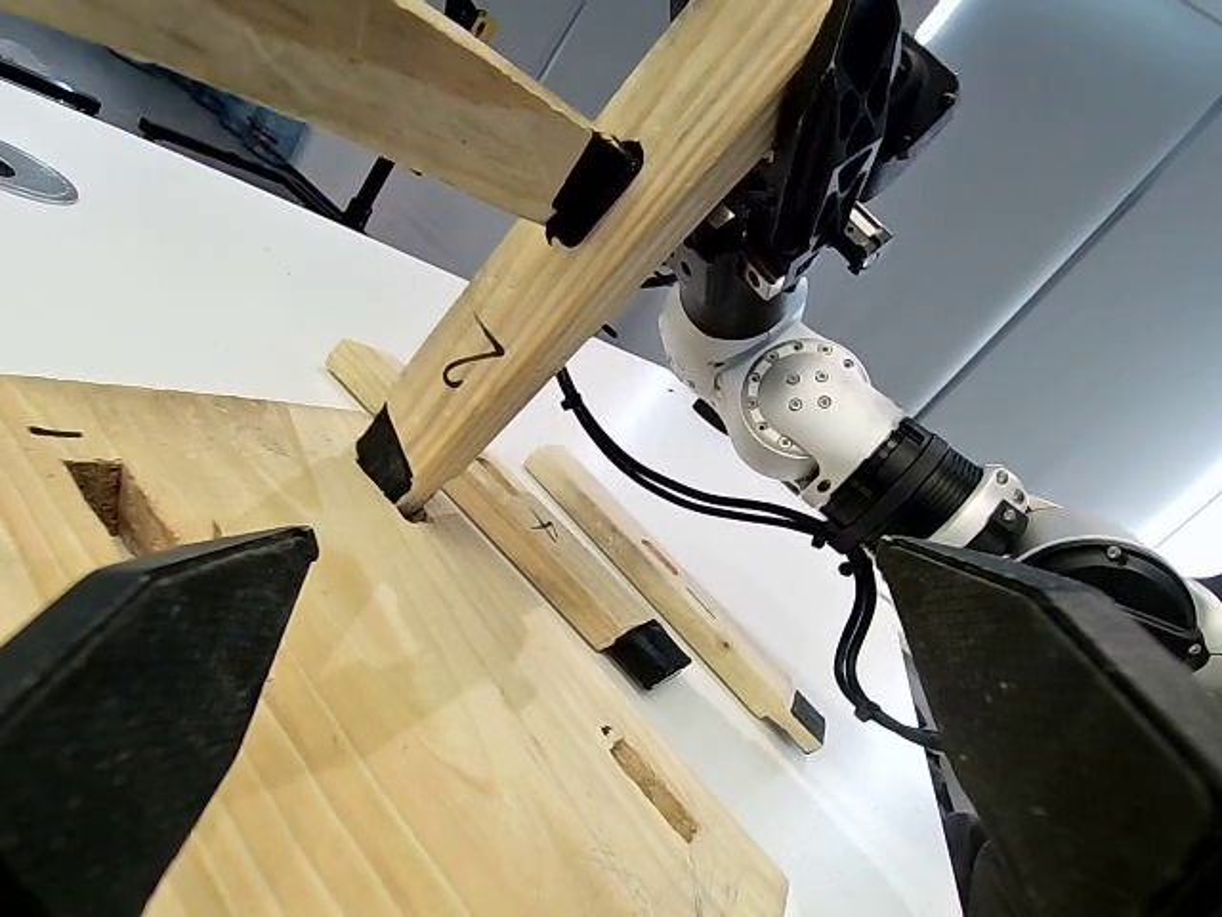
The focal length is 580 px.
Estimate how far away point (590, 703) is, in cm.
20.6
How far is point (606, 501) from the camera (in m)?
0.38
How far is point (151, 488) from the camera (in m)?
0.15
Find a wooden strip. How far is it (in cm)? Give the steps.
Pixel: (690, 610)
Edge pixels: (541, 449), (818, 747)
Span in the image = √((818 − 541)² + (747 − 449)²) = 407 px
Physical span ≈ 24.2 cm
Distance from the camera = focal length × physical span / span in the image = 580 × 24.2 / 407 = 34.5 cm
